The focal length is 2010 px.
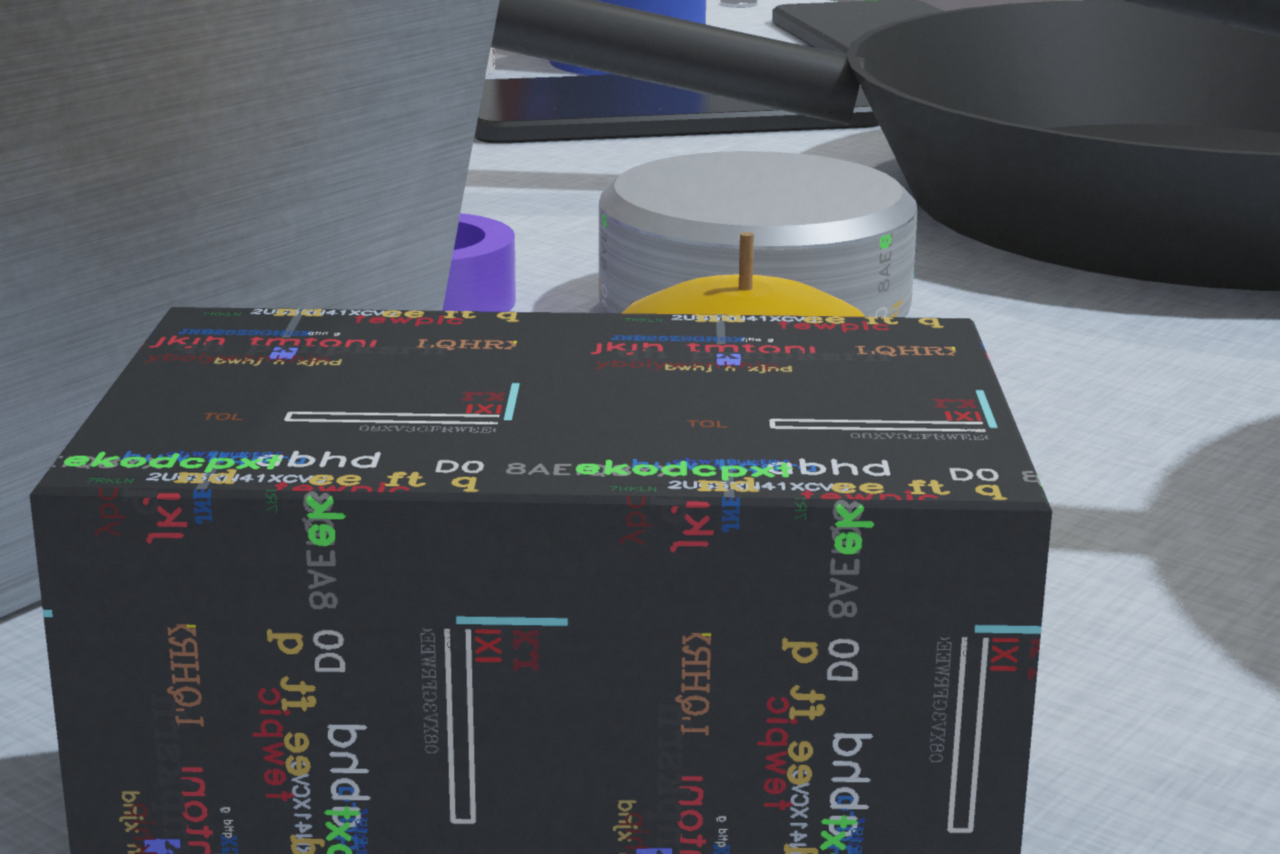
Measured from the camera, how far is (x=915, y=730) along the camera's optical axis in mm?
255

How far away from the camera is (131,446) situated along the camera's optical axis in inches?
10.17

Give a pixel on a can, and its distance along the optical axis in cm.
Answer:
[772, 198], 52.6 cm

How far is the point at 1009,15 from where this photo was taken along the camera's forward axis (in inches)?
29.12

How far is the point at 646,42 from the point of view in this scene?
0.65 m

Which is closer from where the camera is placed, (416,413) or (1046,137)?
(416,413)

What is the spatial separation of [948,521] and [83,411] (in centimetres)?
18.6

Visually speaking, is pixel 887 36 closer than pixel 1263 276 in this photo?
No

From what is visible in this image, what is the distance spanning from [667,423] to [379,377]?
0.04 m

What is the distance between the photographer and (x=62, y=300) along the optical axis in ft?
1.15

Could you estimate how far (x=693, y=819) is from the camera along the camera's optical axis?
0.856ft

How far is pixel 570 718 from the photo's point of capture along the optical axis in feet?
0.84

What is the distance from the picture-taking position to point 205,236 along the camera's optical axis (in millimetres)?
371

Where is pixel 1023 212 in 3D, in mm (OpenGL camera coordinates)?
(112, 62, -585)

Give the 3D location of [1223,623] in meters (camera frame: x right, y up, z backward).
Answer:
(0.110, -0.037, -0.380)

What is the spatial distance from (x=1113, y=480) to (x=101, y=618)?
0.26m

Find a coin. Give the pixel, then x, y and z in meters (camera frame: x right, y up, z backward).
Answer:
(739, 3), at (0.049, 0.208, -0.986)

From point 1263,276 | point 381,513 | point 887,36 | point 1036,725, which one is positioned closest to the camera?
point 381,513

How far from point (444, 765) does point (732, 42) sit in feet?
1.40
